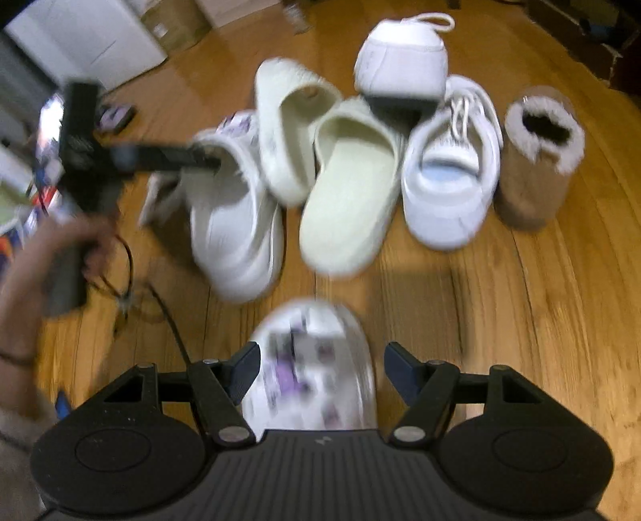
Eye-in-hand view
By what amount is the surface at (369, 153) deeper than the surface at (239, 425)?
23.7 centimetres
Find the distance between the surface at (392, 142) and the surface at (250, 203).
15.8 centimetres
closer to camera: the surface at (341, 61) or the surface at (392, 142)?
The surface at (392, 142)
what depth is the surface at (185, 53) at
81.5 centimetres
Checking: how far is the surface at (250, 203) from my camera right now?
30.4 centimetres
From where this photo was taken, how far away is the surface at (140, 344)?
35.0 centimetres
